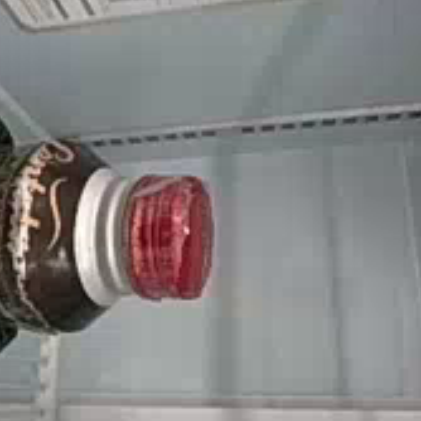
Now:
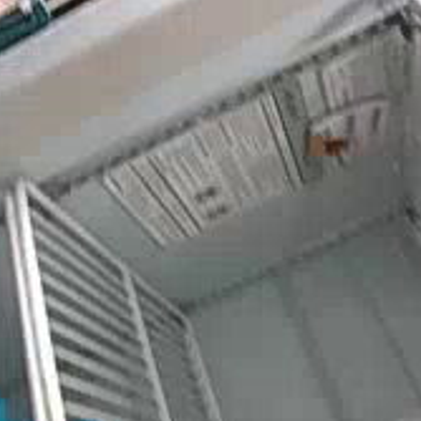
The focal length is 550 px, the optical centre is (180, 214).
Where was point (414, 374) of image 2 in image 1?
[346, 351]
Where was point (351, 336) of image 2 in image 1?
[283, 267]
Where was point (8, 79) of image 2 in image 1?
out of view
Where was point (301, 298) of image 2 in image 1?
[237, 189]
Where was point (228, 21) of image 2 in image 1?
out of view
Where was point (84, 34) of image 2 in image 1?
out of view
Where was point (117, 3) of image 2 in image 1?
out of view
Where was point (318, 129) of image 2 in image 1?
out of view
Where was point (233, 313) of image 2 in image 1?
[136, 176]
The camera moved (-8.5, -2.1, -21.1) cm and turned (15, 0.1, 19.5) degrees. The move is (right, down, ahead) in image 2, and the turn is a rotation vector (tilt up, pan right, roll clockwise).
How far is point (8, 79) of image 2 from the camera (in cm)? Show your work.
In image 1: out of view, so can't triangulate
Depth by eye ≈ 33.8 cm
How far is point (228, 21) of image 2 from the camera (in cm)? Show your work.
In image 1: out of view, so can't triangulate
Depth by eye ≈ 33.5 cm
